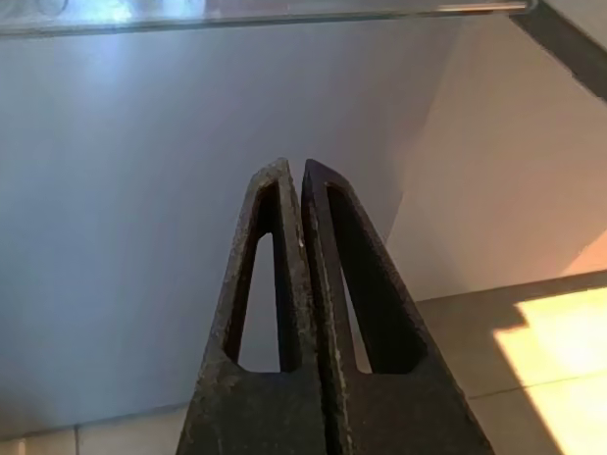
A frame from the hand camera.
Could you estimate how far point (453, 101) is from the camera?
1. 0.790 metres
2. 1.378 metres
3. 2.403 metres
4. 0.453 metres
1
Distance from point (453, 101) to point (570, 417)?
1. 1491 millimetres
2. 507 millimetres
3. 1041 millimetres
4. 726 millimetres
4
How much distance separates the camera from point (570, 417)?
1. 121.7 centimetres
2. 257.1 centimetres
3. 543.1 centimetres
1
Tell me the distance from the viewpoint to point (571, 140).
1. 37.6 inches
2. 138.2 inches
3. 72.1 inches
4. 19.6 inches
1
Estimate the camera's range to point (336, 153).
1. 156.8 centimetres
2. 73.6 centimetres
2
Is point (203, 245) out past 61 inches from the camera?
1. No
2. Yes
1
